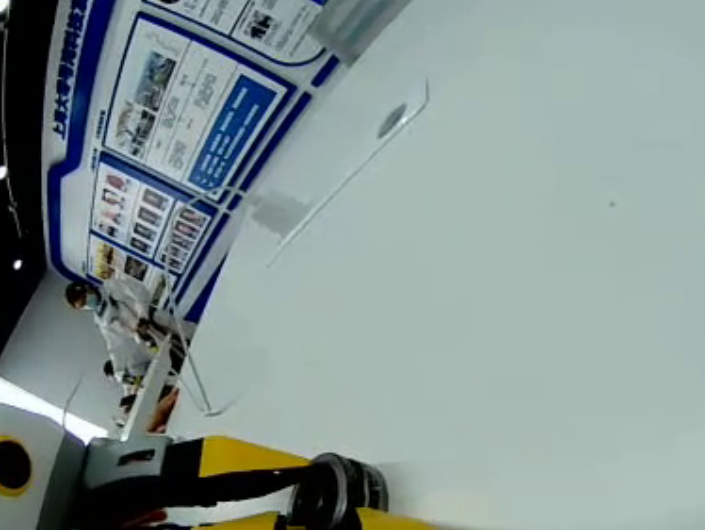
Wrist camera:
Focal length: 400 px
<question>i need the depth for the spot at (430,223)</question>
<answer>Depth: 205 mm.</answer>
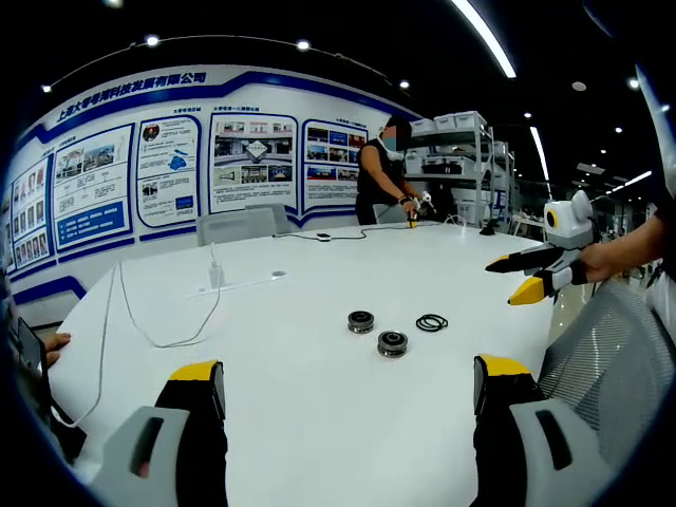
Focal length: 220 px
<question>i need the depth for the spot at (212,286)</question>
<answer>Depth: 459 mm.</answer>
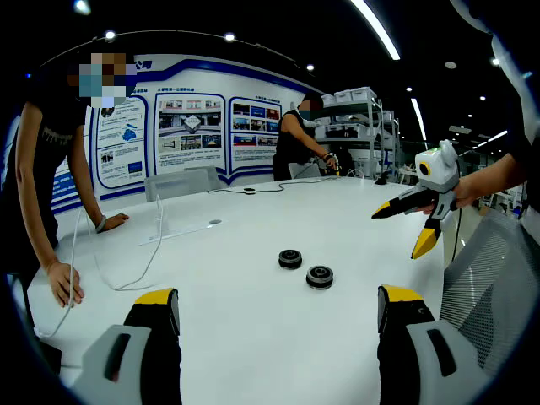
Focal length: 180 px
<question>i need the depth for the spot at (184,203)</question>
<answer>Depth: 796 mm.</answer>
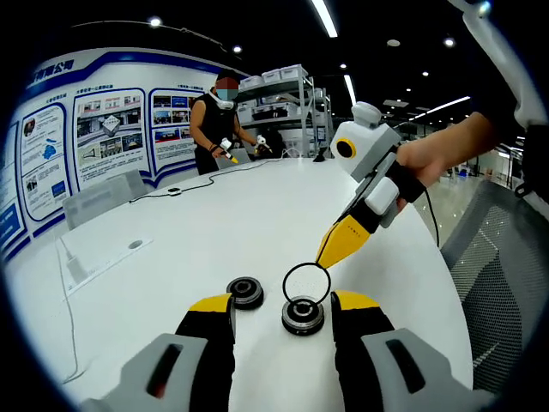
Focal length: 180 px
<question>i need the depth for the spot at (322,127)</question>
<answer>Depth: 3289 mm.</answer>
